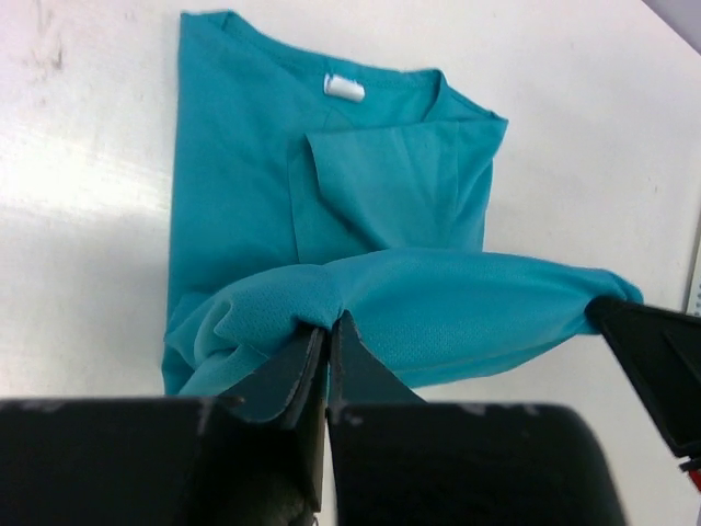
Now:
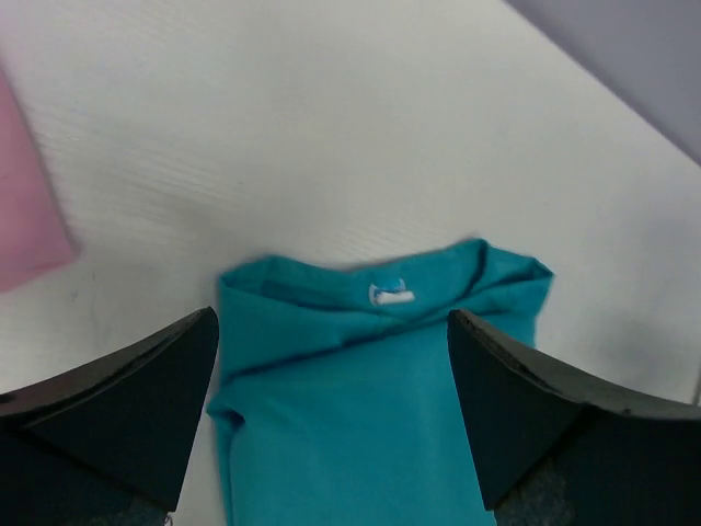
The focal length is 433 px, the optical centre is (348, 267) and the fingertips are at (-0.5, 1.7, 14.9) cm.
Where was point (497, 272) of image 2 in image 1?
[453, 110]
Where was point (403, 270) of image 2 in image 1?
[359, 75]
